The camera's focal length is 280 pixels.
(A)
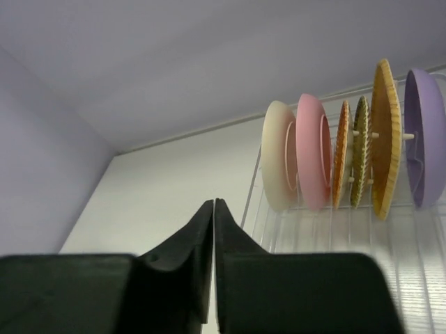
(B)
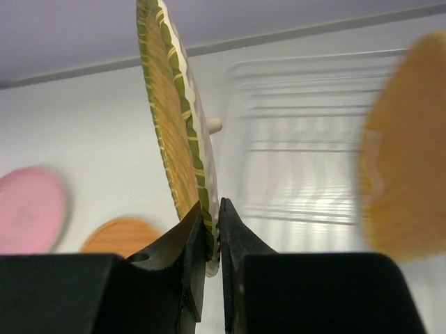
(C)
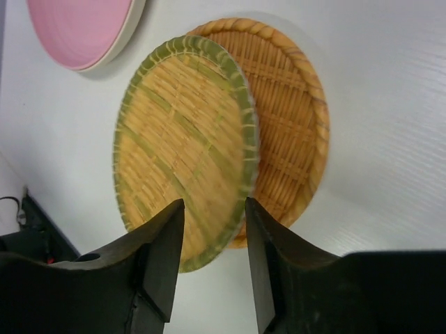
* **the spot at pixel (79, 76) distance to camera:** 356 millimetres.
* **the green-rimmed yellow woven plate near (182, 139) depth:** 217 millimetres.
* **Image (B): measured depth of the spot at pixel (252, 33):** 572 millimetres.
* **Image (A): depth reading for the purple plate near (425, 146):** 291 millimetres.
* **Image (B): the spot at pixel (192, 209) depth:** 126 millimetres.
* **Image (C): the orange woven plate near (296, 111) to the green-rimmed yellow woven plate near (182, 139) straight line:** 90 millimetres.
